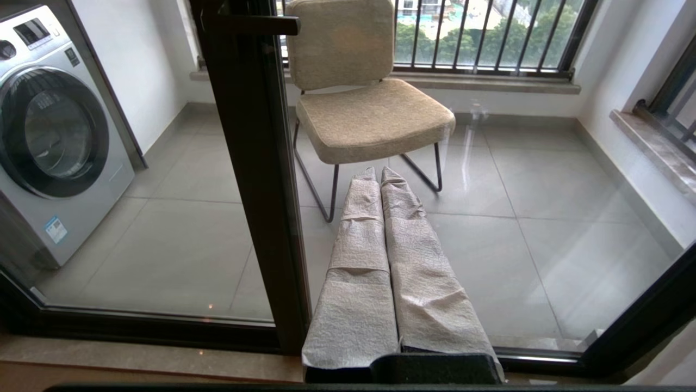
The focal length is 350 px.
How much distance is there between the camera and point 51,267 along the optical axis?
1292 mm

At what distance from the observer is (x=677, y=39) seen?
4.827ft

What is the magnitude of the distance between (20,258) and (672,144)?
98.06 inches

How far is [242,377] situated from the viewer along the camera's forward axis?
1049 mm

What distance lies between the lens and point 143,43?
1.694m

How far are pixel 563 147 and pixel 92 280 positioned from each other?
7.423ft

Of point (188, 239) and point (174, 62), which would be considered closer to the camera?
point (188, 239)

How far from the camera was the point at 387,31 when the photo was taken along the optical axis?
1.548m

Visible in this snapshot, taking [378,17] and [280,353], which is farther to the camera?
[378,17]

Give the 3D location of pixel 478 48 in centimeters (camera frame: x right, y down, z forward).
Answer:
(74.3, -93.0, 206.7)

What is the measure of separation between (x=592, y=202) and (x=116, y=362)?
196.5 cm

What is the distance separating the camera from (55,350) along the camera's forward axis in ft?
3.670

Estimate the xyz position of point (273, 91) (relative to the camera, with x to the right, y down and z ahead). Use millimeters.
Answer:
(-108, -162, 493)

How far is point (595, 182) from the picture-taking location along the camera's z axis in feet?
5.656

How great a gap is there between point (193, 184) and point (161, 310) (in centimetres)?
64.7

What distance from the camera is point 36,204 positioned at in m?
1.190

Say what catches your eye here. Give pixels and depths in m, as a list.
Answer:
- balcony door (255, 190): 0.611 m

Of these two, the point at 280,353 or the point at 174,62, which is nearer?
the point at 280,353
